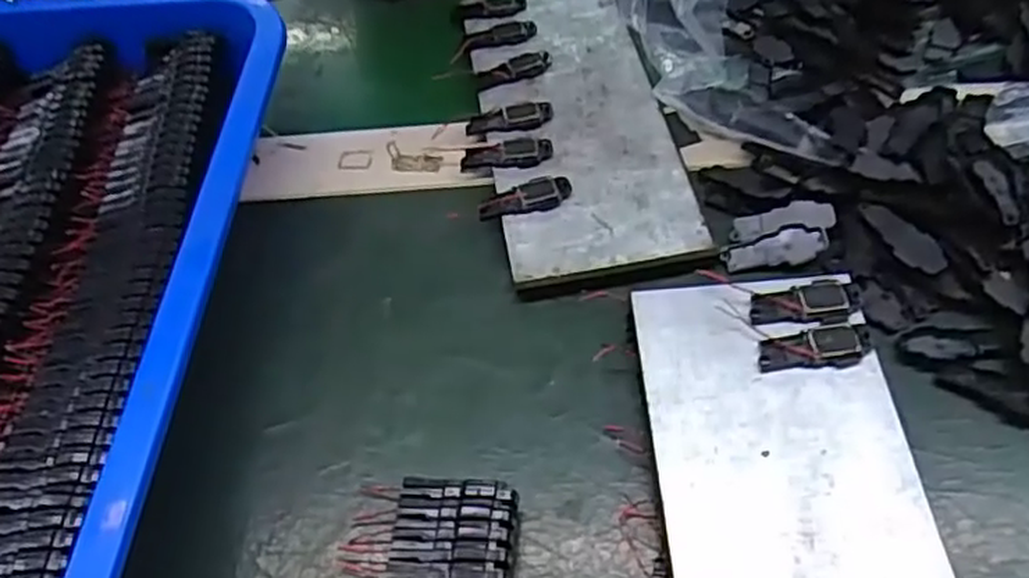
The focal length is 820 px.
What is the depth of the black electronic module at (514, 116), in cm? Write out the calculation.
Opposite edges: (466, 124), (553, 113)
True size ~ 4.0 cm
Apparent size = sqrt((553 - 466)**2 + (124 - 113)**2) = 88 px
Depth = focal length * true size / apparent size = 820 * 4.0 / 88 = 37.3 cm
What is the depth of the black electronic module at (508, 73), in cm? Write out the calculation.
Opposite edges: (475, 78), (551, 60)
True size ~ 3.7 cm
Apparent size = sqrt((551 - 475)**2 + (78 - 60)**2) = 78 px
Depth = focal length * true size / apparent size = 820 * 3.7 / 78 = 38.9 cm
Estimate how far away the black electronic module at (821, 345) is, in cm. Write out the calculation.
Opposite edges: (759, 351), (871, 344)
True size ~ 3.8 cm
Apparent size = sqrt((871 - 759)**2 + (351 - 344)**2) = 112 px
Depth = focal length * true size / apparent size = 820 * 3.8 / 112 = 27.8 cm
